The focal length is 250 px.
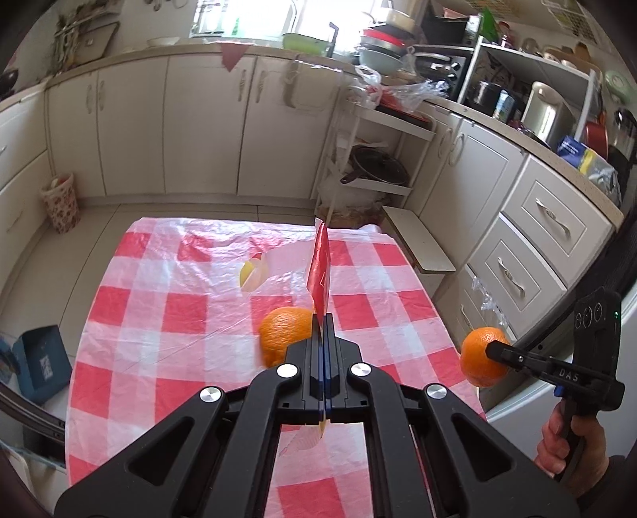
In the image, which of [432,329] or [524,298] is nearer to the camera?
[432,329]

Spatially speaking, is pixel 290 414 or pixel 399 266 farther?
pixel 399 266

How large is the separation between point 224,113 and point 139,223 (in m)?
0.731

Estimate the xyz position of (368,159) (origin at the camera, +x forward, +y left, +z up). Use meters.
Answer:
(0.999, -0.228, 0.434)

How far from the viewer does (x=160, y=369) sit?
198 millimetres

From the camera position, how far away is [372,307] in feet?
1.094

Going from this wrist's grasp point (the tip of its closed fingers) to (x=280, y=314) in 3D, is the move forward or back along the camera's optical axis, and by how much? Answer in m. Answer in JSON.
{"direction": "forward", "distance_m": 0.119}

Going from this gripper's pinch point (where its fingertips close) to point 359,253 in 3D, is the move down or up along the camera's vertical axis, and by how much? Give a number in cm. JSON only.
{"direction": "up", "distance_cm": 4.2}

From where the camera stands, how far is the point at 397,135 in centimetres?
104.0

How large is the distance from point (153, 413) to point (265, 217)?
41.08 inches

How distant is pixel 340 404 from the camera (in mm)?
66

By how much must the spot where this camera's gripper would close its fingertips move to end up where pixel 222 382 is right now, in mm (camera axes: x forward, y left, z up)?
(81, 95, -91)

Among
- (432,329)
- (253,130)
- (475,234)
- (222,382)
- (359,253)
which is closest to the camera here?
(222,382)

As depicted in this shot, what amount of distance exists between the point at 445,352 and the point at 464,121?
0.840 metres

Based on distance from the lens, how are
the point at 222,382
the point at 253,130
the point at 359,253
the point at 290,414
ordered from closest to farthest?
the point at 290,414 < the point at 222,382 < the point at 359,253 < the point at 253,130

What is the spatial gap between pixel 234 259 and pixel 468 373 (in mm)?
330

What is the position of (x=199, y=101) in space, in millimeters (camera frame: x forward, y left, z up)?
(754, 472, 631)

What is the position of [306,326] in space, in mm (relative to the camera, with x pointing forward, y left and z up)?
(246, 10, -70)

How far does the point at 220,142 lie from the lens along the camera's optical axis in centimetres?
91.0

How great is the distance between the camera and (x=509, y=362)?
158mm

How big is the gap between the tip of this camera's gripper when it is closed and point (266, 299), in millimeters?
184

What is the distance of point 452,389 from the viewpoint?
0.252 m

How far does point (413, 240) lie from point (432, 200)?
0.761 feet

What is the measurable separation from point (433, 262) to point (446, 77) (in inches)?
38.24

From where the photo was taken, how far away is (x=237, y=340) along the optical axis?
0.251 meters

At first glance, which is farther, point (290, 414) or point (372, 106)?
point (372, 106)

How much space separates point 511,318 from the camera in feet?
1.803
